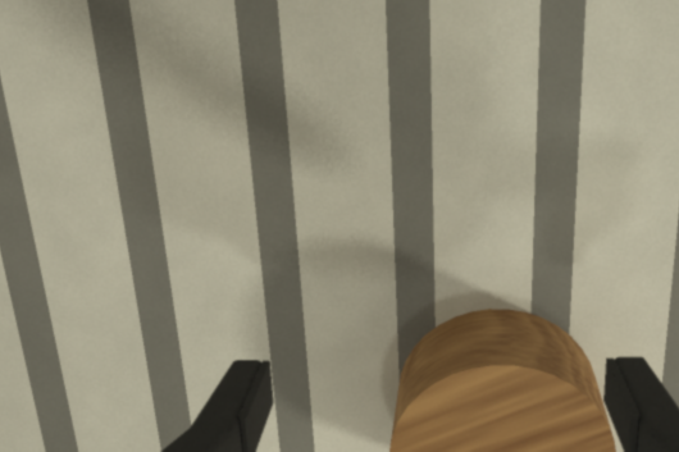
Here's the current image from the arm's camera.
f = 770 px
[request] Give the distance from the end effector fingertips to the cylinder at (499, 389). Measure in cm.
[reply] 3.0 centimeters away.
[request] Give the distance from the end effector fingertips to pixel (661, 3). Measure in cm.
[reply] 10.1 centimeters away.
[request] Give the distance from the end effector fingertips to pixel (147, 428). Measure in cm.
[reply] 11.4 centimeters away.
